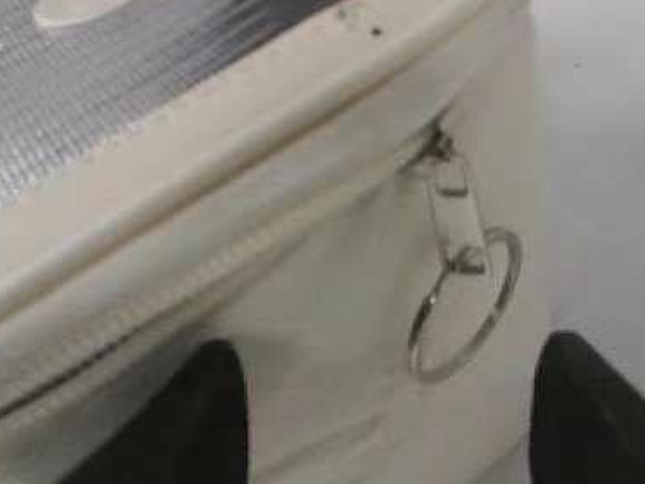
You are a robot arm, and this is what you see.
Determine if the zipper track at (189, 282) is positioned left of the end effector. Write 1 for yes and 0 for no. 1
